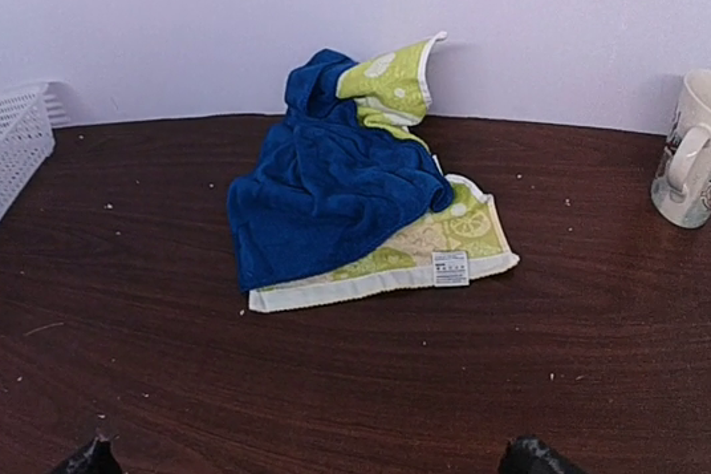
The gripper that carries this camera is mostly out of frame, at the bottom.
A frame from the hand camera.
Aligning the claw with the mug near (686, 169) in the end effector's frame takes thirty centimetres right and two centimetres up.
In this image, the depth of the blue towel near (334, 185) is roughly forty-four centimetres.
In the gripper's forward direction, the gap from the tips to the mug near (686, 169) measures twenty centimetres.
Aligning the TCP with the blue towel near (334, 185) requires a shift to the right.
